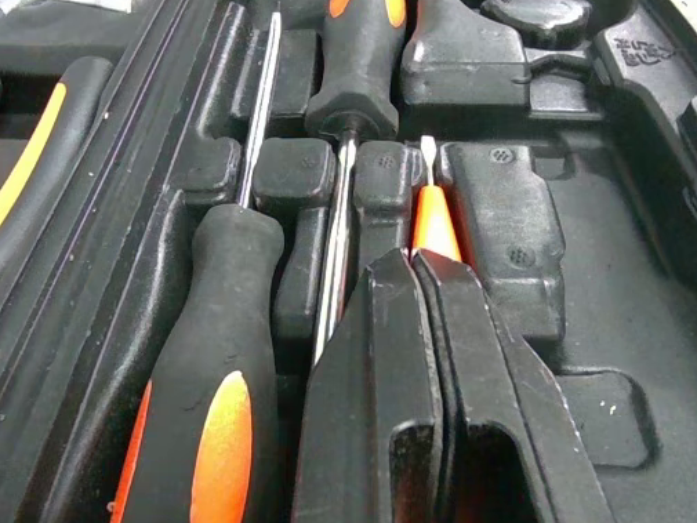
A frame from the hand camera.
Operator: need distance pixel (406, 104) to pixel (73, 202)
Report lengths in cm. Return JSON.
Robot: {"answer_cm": 8.3}
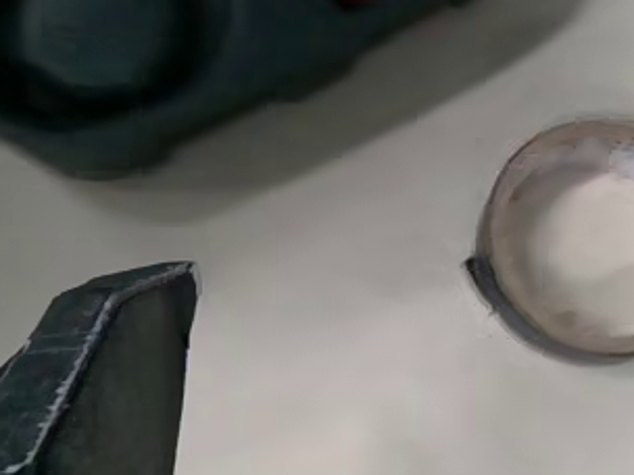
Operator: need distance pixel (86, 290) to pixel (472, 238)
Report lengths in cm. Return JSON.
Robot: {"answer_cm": 10.8}
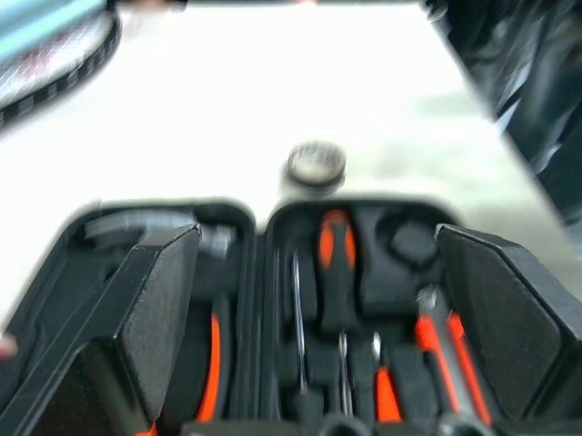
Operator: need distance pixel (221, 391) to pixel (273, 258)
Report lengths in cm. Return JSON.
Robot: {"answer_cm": 8.1}
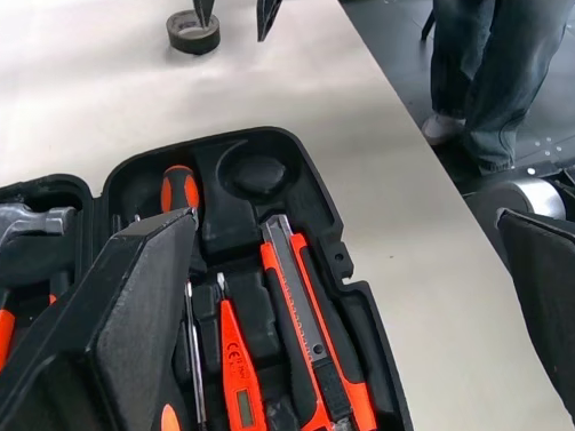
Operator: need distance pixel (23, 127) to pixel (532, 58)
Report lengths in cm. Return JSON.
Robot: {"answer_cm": 102.1}
